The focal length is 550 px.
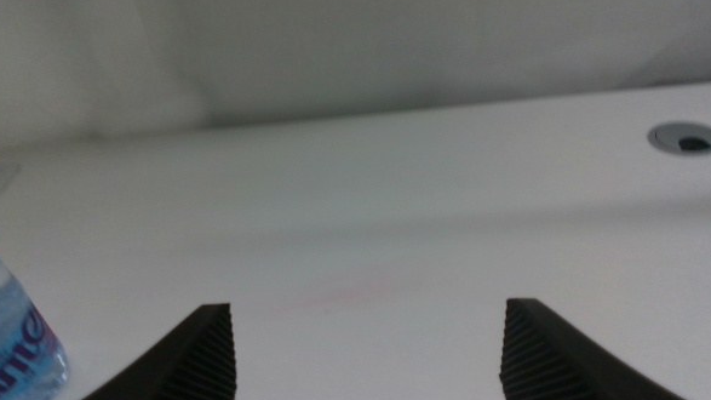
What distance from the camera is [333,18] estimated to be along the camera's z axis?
1.786ft

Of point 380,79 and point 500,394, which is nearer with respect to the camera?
point 500,394

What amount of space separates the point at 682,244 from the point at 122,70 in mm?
547

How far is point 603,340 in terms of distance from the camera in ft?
1.04

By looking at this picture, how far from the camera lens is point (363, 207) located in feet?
1.51

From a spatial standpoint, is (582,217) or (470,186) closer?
(582,217)

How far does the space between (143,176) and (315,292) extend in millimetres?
273

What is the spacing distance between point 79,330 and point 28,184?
0.26 meters

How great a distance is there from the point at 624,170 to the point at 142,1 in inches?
18.64

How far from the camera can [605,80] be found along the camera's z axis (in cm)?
56.7

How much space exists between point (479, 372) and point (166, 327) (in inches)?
8.19

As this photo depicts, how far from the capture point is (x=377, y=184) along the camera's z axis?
490 millimetres

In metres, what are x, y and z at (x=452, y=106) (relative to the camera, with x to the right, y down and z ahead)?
(0.105, -0.102, 0.597)

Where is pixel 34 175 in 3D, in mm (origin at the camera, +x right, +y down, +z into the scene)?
(-347, -27, 586)

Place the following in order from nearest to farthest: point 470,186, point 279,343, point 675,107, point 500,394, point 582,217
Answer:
1. point 500,394
2. point 279,343
3. point 582,217
4. point 470,186
5. point 675,107

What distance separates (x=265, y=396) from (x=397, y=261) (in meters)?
0.14

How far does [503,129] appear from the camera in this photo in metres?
0.54

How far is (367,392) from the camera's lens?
31.0 centimetres

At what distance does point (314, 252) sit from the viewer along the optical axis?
16.59 inches

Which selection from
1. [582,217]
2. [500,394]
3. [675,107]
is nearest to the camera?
[500,394]

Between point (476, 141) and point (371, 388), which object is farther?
point (476, 141)

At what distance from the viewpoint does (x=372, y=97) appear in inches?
23.45

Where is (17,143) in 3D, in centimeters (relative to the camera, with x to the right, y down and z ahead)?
(-40.8, -6.8, 65.4)
